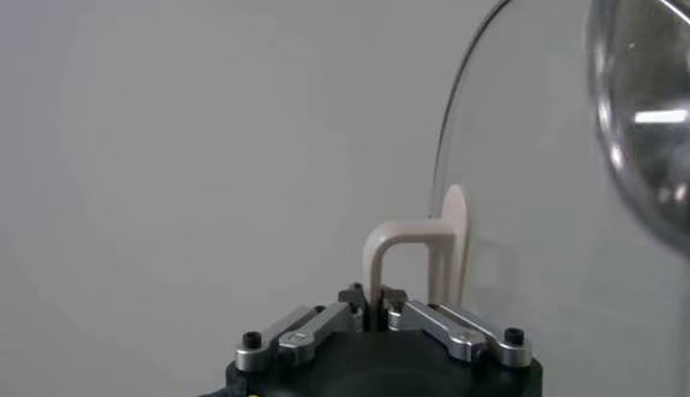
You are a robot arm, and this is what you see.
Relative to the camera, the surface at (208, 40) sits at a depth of 571mm.
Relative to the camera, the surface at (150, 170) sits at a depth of 610mm.
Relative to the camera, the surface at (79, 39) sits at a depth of 607mm.
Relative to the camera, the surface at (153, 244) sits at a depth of 622mm.
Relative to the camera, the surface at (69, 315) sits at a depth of 666mm.
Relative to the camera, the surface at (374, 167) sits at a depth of 548mm.
